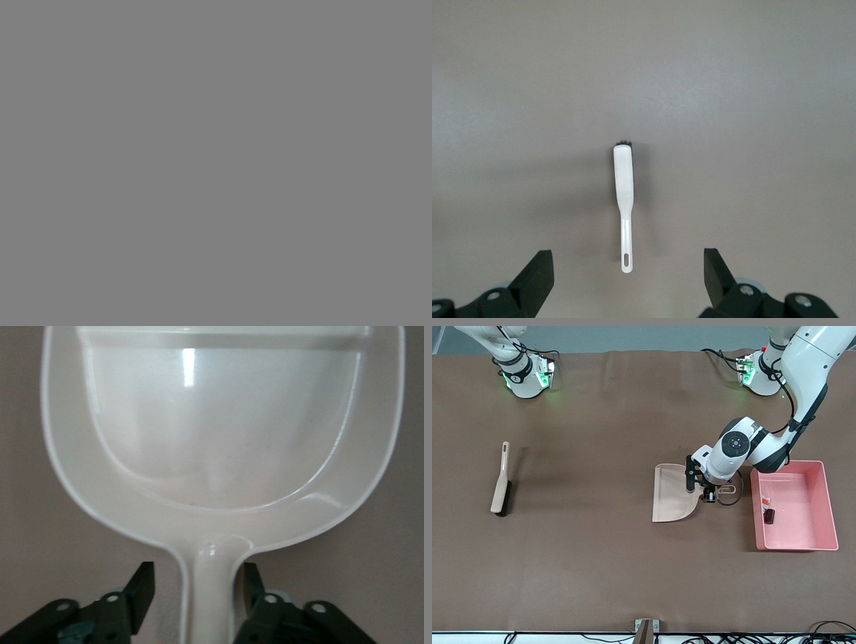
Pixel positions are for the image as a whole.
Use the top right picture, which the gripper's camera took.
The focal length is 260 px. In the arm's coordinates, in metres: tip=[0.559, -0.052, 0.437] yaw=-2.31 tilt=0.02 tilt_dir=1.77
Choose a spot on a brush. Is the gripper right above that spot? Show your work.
Brush: at (622, 178)
Going straight down, the gripper lands at: (641, 160)
Gap right in the image ≈ -0.041 m
Gap up in the image ≈ -0.033 m
Image right, in the arm's axes = (cos(yaw), sin(yaw)) = (cos(-2.31), sin(-2.31)) = (-0.674, -0.739)
Image up, in the arm's axes = (-sin(yaw), cos(yaw)) = (0.739, -0.674)
Move = gap right * image right + gap up * image up = -0.041 * (-0.674, -0.739) + (-0.033) * (0.739, -0.674) = (0.003, 0.053) m
New position = tip + move = (0.559, -0.052) + (0.003, 0.053) = (0.562, 0.001) m
Length of the move = sqrt(0.003^2 + 0.053^2) = 0.053 m
Lined up (within 0.02 m)? 0.053 >= 0.02, so no
